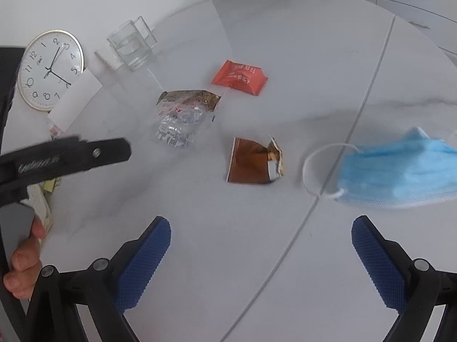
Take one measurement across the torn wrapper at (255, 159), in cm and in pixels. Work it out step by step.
Real span: about 4.8 cm
Opposite edges: (255, 141), (255, 184)
Apparent span = 184 - 141 = 43 px
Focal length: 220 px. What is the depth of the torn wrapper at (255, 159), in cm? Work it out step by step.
Distance from the camera = focal length * real span / apparent span = 220 * 4.8 / 43 = 24.6 cm
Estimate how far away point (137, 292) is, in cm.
6.8
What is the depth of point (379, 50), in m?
0.308
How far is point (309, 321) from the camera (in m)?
0.155
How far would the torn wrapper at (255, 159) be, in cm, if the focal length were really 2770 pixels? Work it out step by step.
Distance from the camera = focal length * real span / apparent span = 2770 * 4.8 / 43 = 309.2 cm
